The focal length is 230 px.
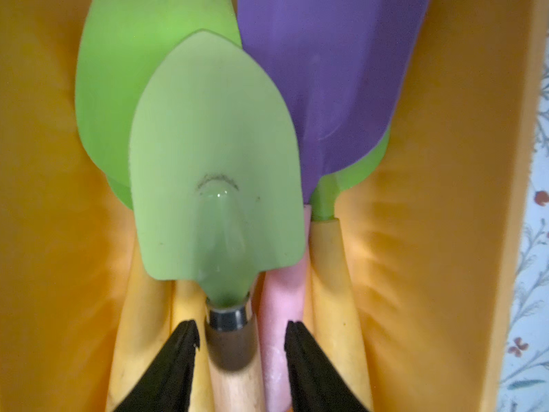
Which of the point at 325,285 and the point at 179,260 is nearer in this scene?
the point at 179,260

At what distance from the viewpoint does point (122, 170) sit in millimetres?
94

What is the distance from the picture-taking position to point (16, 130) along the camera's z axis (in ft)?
0.206

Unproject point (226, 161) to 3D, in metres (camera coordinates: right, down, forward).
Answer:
(-0.017, -0.015, 0.081)

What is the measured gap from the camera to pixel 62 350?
8.0 centimetres

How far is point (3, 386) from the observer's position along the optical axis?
5.9cm

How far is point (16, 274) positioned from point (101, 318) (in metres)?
0.050

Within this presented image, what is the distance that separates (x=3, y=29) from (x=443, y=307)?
177mm

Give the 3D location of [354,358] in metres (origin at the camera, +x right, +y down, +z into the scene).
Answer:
(0.037, 0.068, 0.117)

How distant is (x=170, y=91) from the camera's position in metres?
0.074

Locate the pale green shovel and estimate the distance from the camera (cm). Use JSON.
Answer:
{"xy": [209, 160], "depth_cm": 7.9}

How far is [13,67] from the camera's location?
61 mm

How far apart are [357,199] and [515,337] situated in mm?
154

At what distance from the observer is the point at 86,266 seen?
0.307 ft

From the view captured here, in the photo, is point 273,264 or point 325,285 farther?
point 325,285

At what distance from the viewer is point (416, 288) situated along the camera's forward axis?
113 mm

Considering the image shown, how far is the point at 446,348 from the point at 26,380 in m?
0.152
